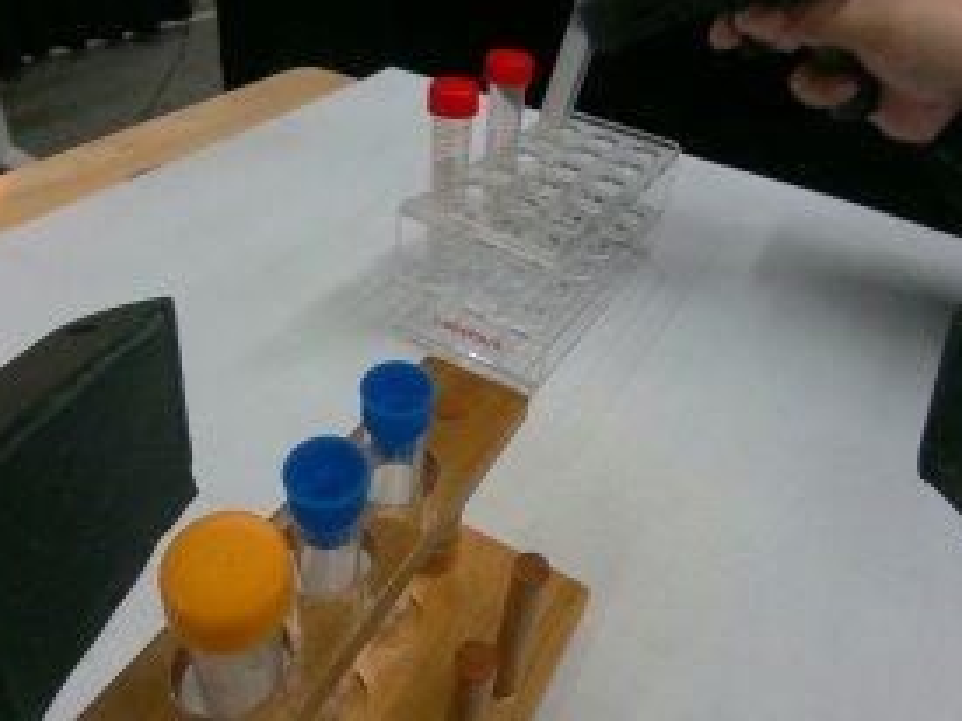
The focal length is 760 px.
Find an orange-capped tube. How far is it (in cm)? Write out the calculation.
Location: (229, 586)
Endpoints: (166, 614), (285, 614)
Size in pixels = 285 - 166 = 119 px
True size ≈ 1.8 cm
Depth = focal length × true size / size in pixels = 760 × 1.8 / 119 = 11.5 cm
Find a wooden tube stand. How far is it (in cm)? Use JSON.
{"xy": [393, 659], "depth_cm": 22.7}
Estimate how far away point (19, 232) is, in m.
0.415
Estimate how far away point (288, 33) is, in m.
1.457
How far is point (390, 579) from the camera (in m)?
0.171
